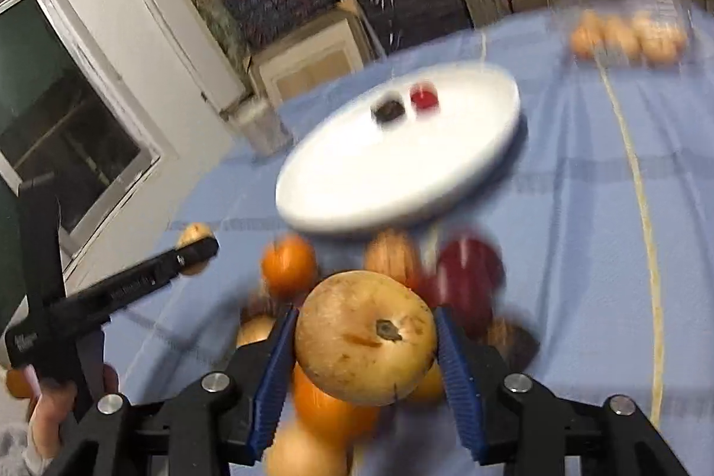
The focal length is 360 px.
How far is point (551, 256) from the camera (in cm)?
20.1
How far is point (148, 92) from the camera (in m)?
1.27
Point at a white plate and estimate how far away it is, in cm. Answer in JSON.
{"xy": [356, 174], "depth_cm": 37.9}
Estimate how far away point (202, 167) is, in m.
1.48
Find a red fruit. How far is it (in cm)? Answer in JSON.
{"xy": [477, 254], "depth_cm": 19.7}
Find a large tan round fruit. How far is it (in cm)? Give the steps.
Position in the image: (365, 334)
Endpoints: (303, 303), (425, 374)
Size in pixels = sqrt((425 - 303)^2 + (374 - 303)^2) = 141 px
True size ≈ 4.4 cm
Distance = focal length * true size / size in pixels = 360 * 4.4 / 141 = 11.2 cm
